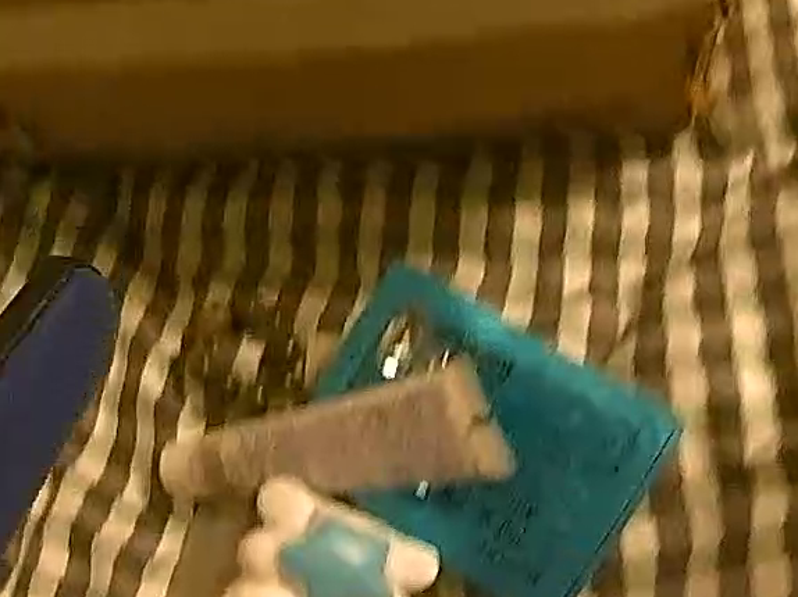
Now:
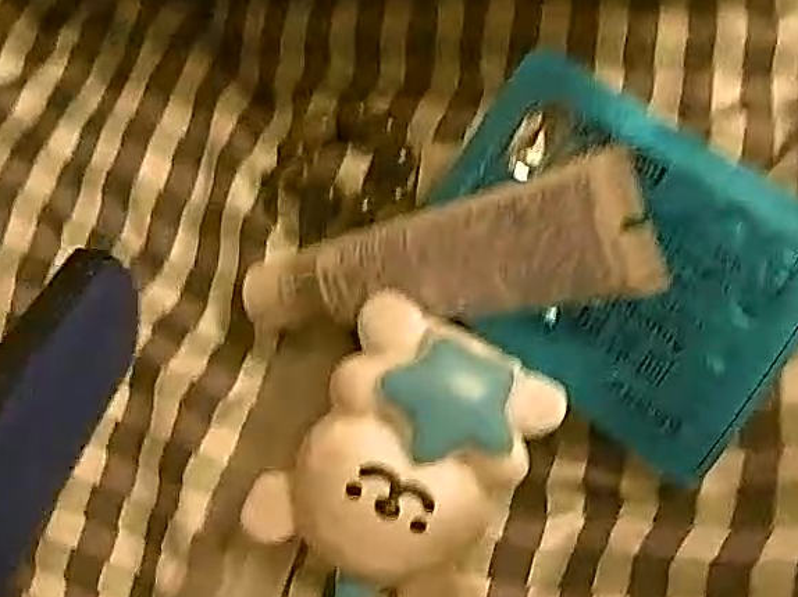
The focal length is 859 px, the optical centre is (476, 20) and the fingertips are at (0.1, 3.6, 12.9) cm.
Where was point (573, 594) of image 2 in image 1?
out of view
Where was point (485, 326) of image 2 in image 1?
[367, 501]
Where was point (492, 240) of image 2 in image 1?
[364, 436]
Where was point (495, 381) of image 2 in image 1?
[374, 550]
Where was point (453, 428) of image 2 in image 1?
[341, 590]
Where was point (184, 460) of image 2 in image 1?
out of view
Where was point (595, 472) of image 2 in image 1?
out of view
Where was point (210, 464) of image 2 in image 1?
out of view
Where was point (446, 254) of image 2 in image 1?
[327, 446]
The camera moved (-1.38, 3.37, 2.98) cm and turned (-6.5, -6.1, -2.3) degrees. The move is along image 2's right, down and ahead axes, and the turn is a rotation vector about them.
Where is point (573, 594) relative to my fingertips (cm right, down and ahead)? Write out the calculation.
Match in image 1: out of view, so can't triangulate
Depth ≈ 15.7 cm
Right of the camera ≈ 2.1 cm
Down from the camera ≈ 12.6 cm
Offset = (right, down, depth) − fingertips = (2.1, 12.6, 15.7) − (0.1, 3.6, 12.9) = (2.0, 9.0, 2.8) cm
Between the fingers? no
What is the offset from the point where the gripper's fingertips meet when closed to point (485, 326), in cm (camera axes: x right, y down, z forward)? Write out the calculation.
Match in image 1: (367, 501)
Lens distortion: too large to triangulate
Depth ≈ 18.8 cm
Right of the camera ≈ 0.2 cm
Down from the camera ≈ 7.0 cm
Offset = (right, down, depth) − fingertips = (0.2, 7.0, 18.8) − (0.1, 3.6, 12.9) = (0.1, 3.4, 5.9) cm
Between the fingers? no
